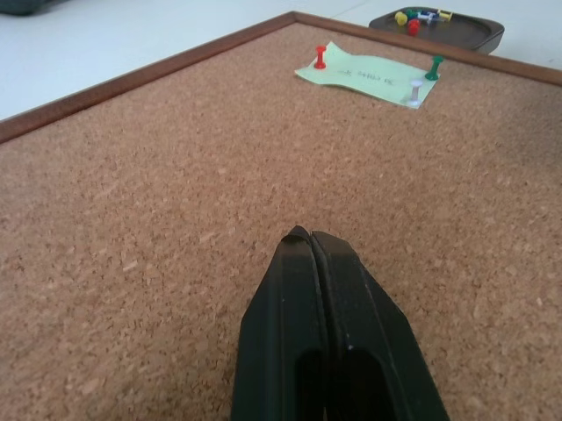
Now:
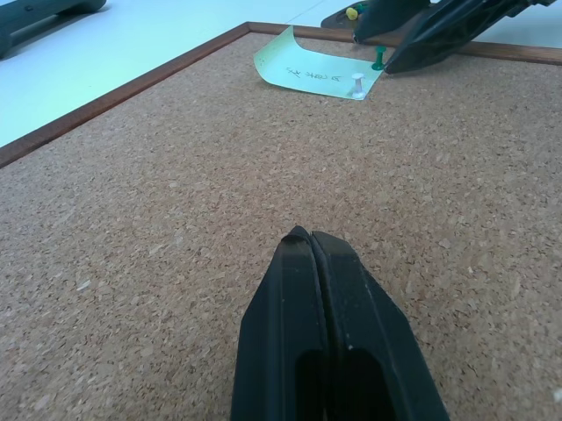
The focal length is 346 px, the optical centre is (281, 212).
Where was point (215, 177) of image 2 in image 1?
[267, 169]
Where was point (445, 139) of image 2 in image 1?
[505, 161]
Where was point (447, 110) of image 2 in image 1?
[505, 132]
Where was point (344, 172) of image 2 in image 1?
[403, 181]
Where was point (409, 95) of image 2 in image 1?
[465, 110]
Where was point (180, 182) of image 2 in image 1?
[230, 169]
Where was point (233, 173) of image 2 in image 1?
[285, 166]
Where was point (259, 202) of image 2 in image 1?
[315, 201]
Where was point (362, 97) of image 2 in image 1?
[416, 106]
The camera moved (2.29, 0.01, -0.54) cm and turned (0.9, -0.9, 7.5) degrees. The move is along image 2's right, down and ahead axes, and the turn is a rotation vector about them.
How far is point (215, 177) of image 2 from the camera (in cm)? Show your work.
Same point in image 1: (267, 169)
Lens distortion: small
Corrected for the turn = (267, 169) rotated by (-0.9, 0.9, -7.5) degrees = (267, 176)
Parallax in x = 267 - 215 = 52 px
Pixels from centre = 267 - 281 = -14 px
Depth = (focal length * move right - pixels from centre * move ahead) / parallax = (346 * 2.29 - (-14) * (-0.54)) / 52 = (792.34 - 7.56) / 52 = 784.78 / 52 = 15.1 cm
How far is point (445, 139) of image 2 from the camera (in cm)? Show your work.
Same point in image 1: (505, 161)
Lens distortion: small
Corrected for the turn = (505, 161) rotated by (-0.9, 0.9, -7.5) degrees = (504, 137)
Parallax in x = 504 - 445 = 59 px
Pixels from centre = 504 - 281 = 223 px
Depth = (focal length * move right - pixels from centre * move ahead) / parallax = (346 * 2.29 - 223 * (-0.54)) / 59 = (792.34 - (-120.42)) / 59 = 912.76 / 59 = 15.5 cm
